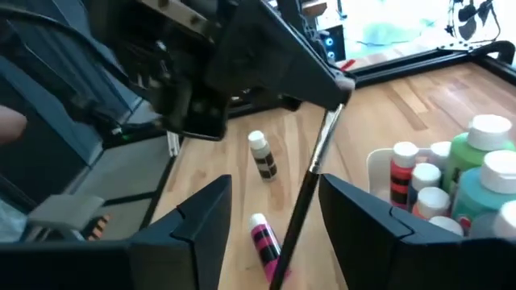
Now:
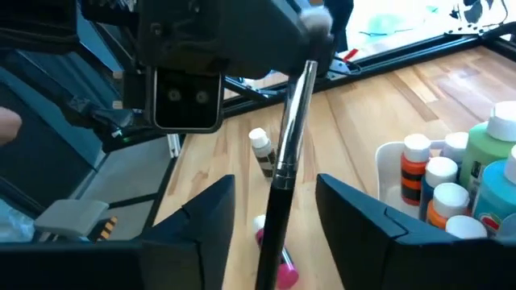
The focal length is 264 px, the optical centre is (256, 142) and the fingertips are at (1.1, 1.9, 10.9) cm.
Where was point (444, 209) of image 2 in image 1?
[427, 210]
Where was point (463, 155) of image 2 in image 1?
[445, 162]
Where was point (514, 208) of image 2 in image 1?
[486, 210]
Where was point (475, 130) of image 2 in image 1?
[456, 140]
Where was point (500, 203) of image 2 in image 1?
[474, 205]
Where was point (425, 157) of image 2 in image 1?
[412, 163]
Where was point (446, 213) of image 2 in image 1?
[428, 214]
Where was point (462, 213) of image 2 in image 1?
[442, 214]
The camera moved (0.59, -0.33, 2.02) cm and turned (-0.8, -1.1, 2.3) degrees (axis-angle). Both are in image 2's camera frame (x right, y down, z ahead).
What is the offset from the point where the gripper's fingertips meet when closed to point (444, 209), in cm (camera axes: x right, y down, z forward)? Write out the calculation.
In image 1: (427, 210)
Lens distortion: small
Corrected for the turn = (427, 210) rotated by (0.8, 1.1, -2.3) degrees = (436, 200)
Parallax in y = 200 − 209 = -9 px, too small to triangulate
Depth by eye ≈ 23.6 cm
Right of the camera ≈ 17.1 cm
Down from the camera ≈ 6.1 cm
Offset = (right, down, depth) − fingertips = (17.1, 6.1, 23.6) − (1.1, 1.9, 10.9) = (16.0, 4.2, 12.7) cm
Between the fingers? no
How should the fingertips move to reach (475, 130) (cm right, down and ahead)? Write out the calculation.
In image 1: (456, 140)
Lens distortion: small
Corrected for the turn = (456, 140) rotated by (0.8, 1.1, -2.3) degrees = (464, 128)
Parallax in x = 464 − 475 = -11 px
Pixels from centre = 464 − 256 = 208 px
Depth = (focal length × move right − pixels from centre × move ahead) / parallax = (264 × 0.59 − 208 × 2.02) / (-11) = (155.76 − 420.16) / (-11) = -264.4 / (-11) = 24.0 cm
Right of the camera ≈ 20.2 cm
Down from the camera ≈ -1.0 cm
Offset = (right, down, depth) − fingertips = (20.2, -1.0, 24.0) − (1.1, 1.9, 10.9) = (19.1, -2.9, 13.1) cm
Between the fingers? no
